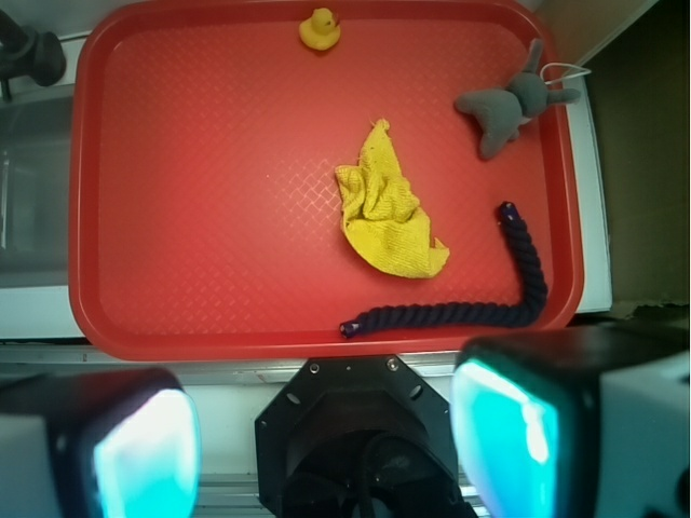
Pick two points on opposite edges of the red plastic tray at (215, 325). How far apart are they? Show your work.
Actual size ≈ 40.4 cm
Opposite edges: (71, 180), (571, 180)
Size in pixels = 571 - 71 = 500 px
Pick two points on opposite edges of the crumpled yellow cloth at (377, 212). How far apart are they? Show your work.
Actual size ≈ 5.9 cm
Opposite edges: (342, 229), (414, 195)
Size in pixels = √((414 - 342)² + (229 - 195)²) = 80 px
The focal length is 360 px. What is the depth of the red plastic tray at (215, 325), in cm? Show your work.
Distance from the camera = focal length × actual size / size in pixels = 360 × 40.4 / 500 = 29.1 cm
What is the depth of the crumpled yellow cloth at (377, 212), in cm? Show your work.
Distance from the camera = focal length × actual size / size in pixels = 360 × 5.9 / 80 = 26.6 cm
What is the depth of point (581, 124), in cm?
30.3
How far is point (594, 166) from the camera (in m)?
0.30
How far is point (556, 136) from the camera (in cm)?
28.6
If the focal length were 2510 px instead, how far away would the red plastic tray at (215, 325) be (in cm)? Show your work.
Distance from the camera = focal length × actual size / size in pixels = 2510 × 40.4 / 500 = 202.8 cm
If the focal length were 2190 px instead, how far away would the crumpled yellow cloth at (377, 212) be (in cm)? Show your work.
Distance from the camera = focal length × actual size / size in pixels = 2190 × 5.9 / 80 = 161.5 cm
